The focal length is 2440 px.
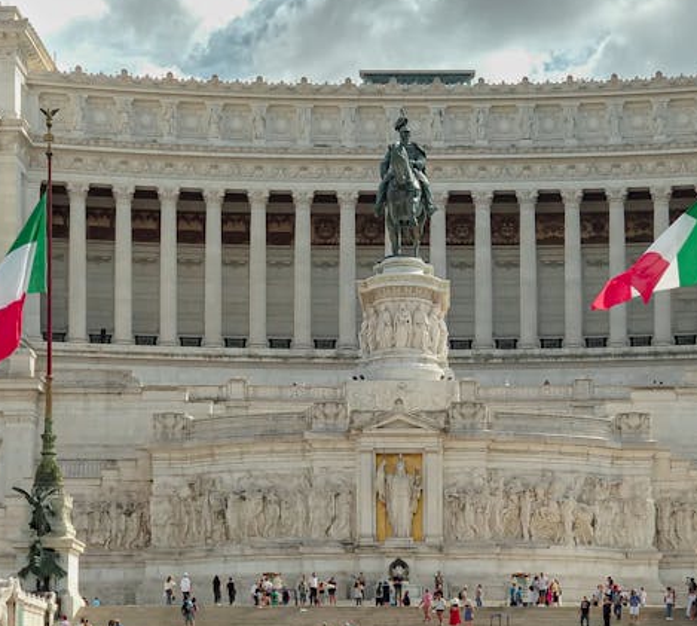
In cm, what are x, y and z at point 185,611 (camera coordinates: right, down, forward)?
(-415, 758, 6192)

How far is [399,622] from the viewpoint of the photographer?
205ft

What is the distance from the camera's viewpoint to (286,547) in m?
76.5

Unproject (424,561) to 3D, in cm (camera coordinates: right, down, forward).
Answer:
(235, 771, 7565)

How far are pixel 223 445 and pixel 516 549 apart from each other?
1019 cm

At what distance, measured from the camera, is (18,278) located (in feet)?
236

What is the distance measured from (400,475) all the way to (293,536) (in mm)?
3903

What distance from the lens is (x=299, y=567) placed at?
75755mm

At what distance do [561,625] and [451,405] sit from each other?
17.6m

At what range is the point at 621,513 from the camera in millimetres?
78359

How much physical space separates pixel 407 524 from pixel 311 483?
11.0 feet

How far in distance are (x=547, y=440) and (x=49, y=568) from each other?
2036 cm

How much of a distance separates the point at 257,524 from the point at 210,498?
1.90 meters

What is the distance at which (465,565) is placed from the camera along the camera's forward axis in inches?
2974

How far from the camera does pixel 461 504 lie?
7689 centimetres

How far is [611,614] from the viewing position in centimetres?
6207

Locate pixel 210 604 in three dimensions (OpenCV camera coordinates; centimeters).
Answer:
(-406, 856, 7169)

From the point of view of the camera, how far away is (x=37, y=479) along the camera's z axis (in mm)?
64694
